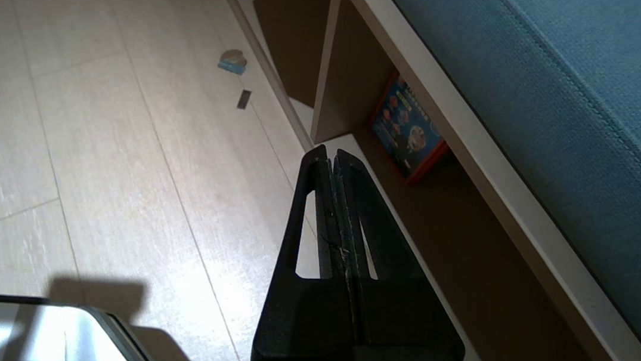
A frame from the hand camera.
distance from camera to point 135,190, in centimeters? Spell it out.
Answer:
seventy-one centimetres
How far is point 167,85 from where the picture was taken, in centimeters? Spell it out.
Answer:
eighty centimetres
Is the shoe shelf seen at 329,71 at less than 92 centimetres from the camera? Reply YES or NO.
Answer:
YES
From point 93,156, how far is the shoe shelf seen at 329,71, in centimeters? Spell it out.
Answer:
fifty-one centimetres
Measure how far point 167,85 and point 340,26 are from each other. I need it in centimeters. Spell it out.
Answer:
fifty centimetres
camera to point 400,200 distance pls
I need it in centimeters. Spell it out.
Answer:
sixty-seven centimetres
